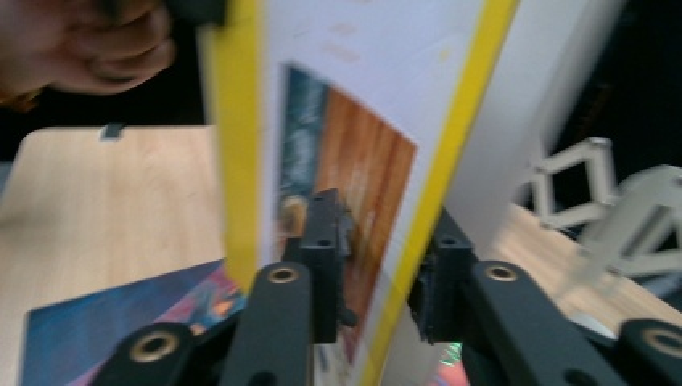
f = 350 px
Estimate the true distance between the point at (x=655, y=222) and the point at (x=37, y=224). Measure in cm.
53.7 centimeters

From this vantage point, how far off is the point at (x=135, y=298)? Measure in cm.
20.8 centimeters

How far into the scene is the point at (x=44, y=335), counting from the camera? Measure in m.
0.179 meters

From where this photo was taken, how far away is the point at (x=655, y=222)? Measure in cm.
29.6 centimeters

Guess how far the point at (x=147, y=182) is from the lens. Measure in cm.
39.0 centimeters

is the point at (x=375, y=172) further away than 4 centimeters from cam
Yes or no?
yes

